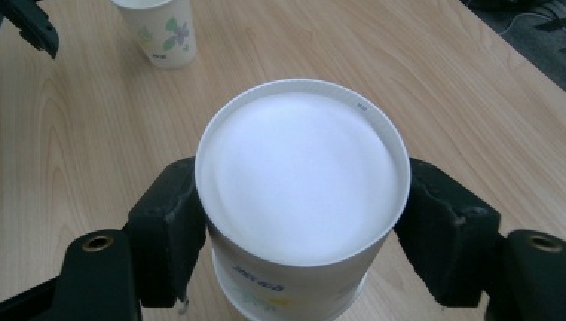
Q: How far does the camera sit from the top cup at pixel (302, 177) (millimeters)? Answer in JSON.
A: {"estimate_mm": 84}
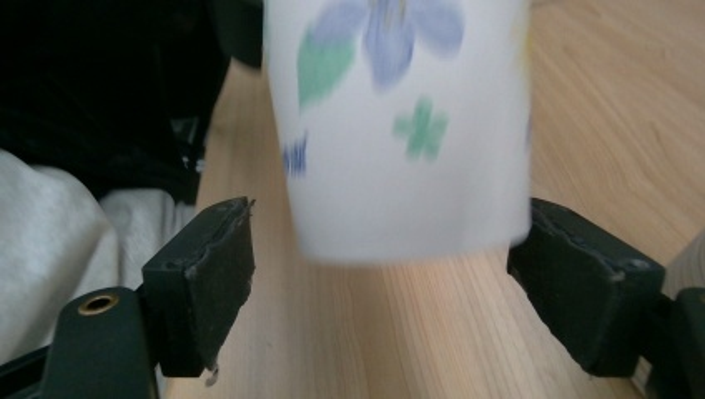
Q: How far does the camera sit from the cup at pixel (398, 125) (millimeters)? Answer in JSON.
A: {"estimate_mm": 74}
